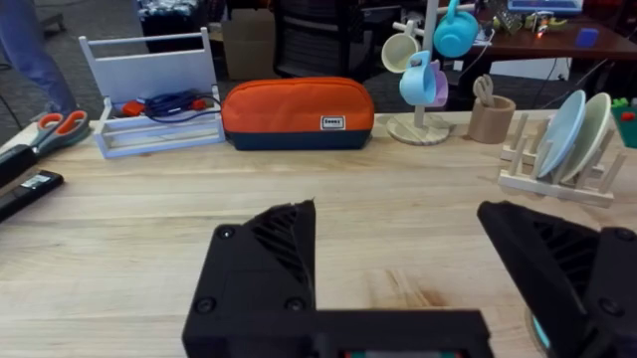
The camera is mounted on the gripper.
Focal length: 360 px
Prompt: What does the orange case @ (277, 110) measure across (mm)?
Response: approx. 104 millimeters

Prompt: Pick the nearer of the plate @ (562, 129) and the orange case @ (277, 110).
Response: the plate

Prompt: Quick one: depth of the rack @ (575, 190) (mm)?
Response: approx. 451 millimeters

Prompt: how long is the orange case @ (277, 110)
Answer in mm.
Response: approx. 231 millimeters

